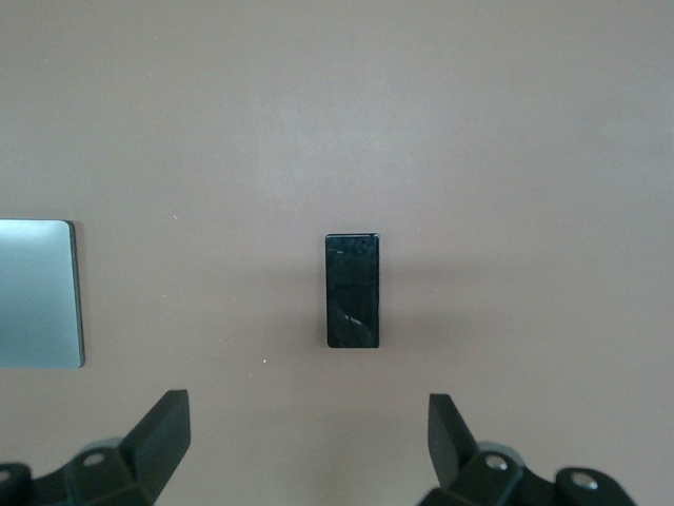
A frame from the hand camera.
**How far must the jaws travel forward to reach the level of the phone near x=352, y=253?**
382 mm ahead.

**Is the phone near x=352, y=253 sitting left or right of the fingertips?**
Right for the phone near x=352, y=253.

